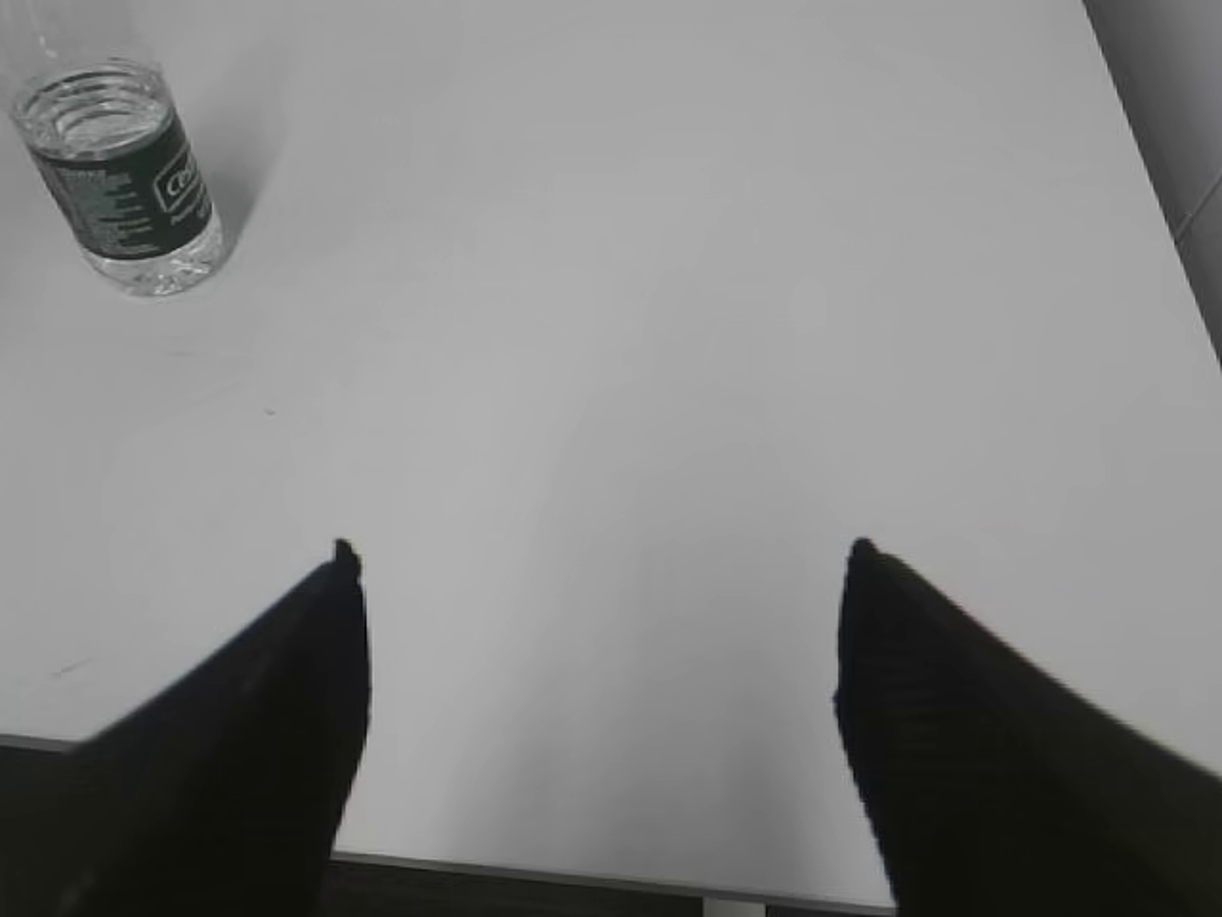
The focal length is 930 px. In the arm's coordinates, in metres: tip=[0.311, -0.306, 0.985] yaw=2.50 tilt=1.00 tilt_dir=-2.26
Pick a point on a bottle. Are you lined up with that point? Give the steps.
Bottle: at (83, 86)
Where the gripper would land if lowered vertically: (548, 866)
Error right in the image ≈ -0.179 m
Error up in the image ≈ 0.253 m
Image right, in the arm's axes = (cos(yaw), sin(yaw)) = (cos(2.50), sin(2.50)) = (-0.801, 0.598)
Image up, in the arm's axes = (-sin(yaw), cos(yaw)) = (-0.598, -0.801)
Move = error right × image right + error up × image up = -0.179 × (-0.801, 0.598) + 0.253 × (-0.598, -0.801) = (-0.008, -0.310) m
Goal = tip + move = (0.311, -0.306) + (-0.008, -0.310) = (0.303, -0.616) m
Length of the move = √((-0.008)² + (-0.310)²) = 0.310 m
Lined up (within 0.02 m)? 0.310 ≥ 0.02, so no
